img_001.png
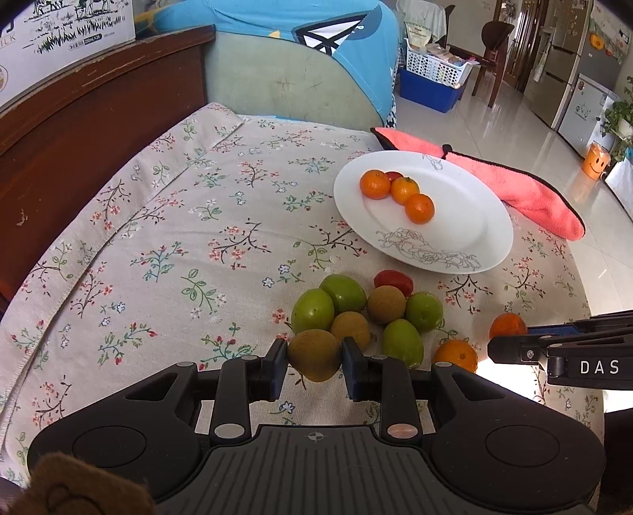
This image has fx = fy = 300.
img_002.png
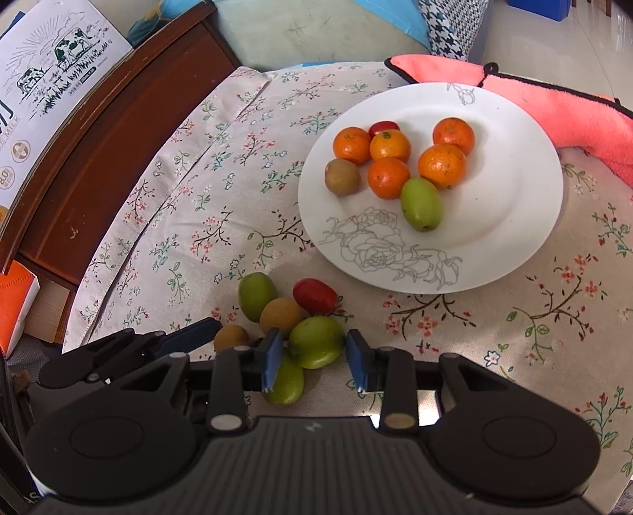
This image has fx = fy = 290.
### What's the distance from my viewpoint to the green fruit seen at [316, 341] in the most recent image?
14.0 cm

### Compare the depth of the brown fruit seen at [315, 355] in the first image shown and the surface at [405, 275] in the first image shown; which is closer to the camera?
The brown fruit seen at [315, 355] in the first image shown

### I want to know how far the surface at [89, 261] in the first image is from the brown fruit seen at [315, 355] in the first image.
24.3 cm

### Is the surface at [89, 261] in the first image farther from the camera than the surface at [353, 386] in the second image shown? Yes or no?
Yes

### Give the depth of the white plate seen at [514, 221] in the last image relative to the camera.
14.9 cm

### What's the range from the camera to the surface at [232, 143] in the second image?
33.7 cm

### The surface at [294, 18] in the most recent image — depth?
30.0 cm

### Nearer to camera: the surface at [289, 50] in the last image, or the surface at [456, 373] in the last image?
The surface at [456, 373] in the last image

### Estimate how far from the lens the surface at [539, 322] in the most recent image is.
13.2 cm

